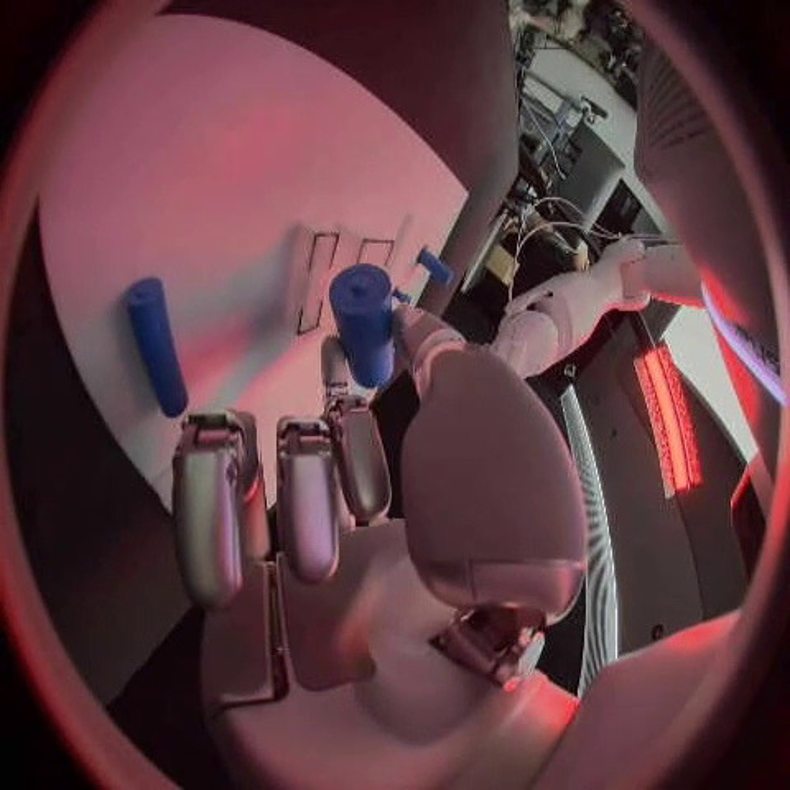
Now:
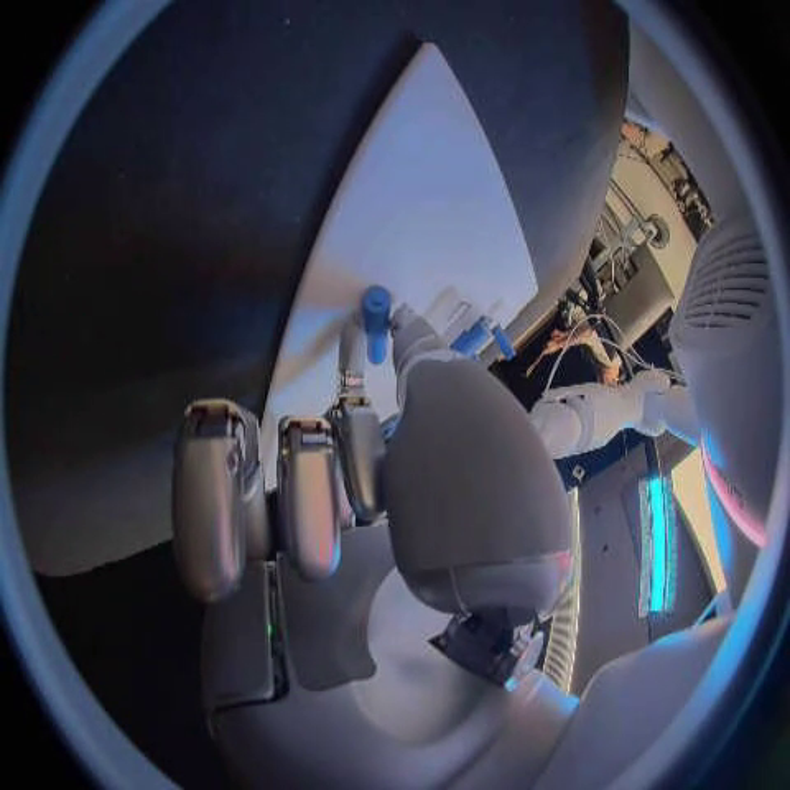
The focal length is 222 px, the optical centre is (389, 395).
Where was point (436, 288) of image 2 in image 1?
[271, 240]
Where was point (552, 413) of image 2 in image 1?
[521, 327]
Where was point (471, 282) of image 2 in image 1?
[333, 205]
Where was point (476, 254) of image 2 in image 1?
[312, 163]
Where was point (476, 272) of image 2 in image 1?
[333, 189]
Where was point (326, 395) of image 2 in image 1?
hidden
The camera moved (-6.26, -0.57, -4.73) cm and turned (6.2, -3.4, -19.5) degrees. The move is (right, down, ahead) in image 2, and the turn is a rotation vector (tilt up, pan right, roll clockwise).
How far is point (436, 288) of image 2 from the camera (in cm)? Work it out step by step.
In image 1: (271, 240)
Lens distortion: too large to triangulate
Depth by eye ≈ 14.5 cm
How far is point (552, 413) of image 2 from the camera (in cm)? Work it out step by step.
In image 1: (521, 327)
Lens distortion: too large to triangulate
Depth by eye ≈ 34.8 cm
